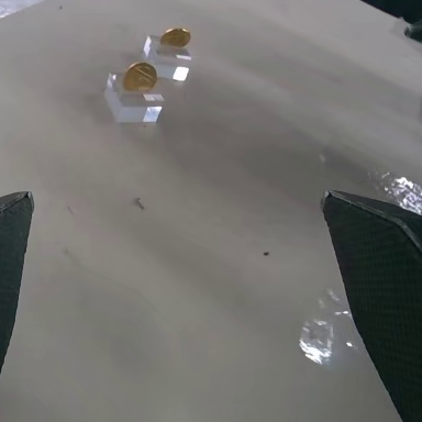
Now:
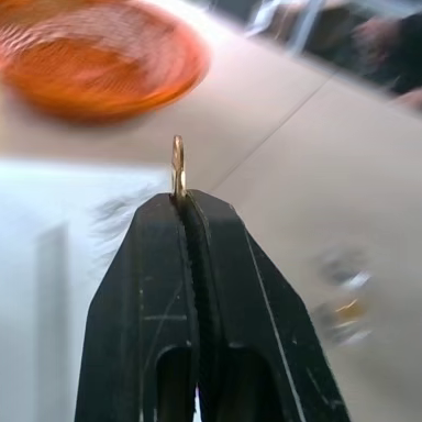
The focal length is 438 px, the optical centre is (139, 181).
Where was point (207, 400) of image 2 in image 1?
on the gripper
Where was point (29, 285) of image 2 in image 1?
out of view
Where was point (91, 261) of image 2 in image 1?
out of view
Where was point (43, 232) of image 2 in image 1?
out of view
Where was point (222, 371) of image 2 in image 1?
on the gripper
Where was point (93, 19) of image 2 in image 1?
out of view
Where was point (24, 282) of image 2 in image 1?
out of view
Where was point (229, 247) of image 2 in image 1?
on the gripper
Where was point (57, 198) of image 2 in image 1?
out of view
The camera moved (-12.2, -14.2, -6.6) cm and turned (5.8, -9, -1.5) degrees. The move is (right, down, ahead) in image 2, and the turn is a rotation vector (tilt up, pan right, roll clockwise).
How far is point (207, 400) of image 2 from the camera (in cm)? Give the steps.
In image 1: it moves with the camera, so can't triangulate
Estimated depth ~ 6.2 cm
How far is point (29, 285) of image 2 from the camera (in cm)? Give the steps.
In image 1: out of view, so can't triangulate
Estimated depth ~ 16.2 cm
